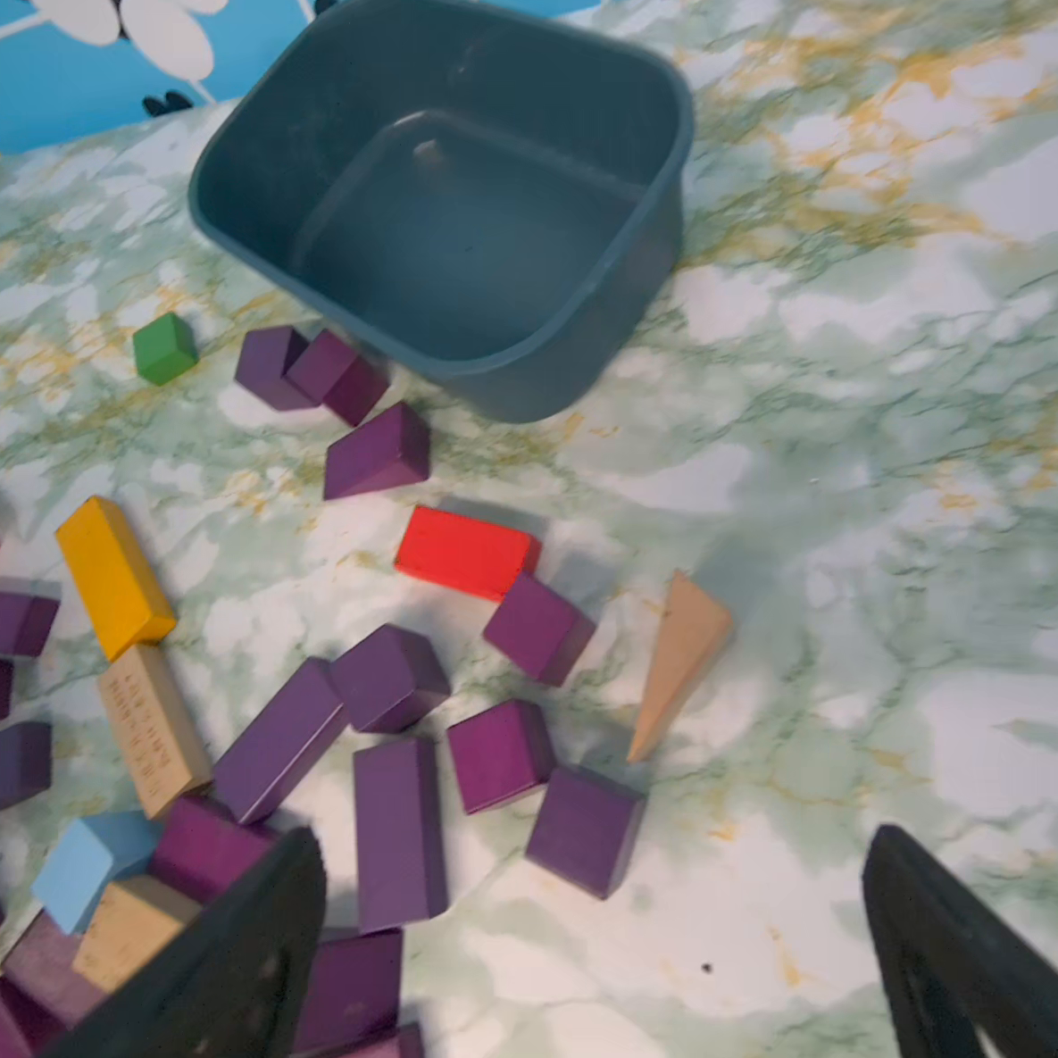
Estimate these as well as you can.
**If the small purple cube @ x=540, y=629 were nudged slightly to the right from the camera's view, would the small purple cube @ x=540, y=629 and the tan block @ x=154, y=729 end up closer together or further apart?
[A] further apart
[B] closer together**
A

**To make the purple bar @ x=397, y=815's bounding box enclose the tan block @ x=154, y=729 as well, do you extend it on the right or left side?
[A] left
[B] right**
A

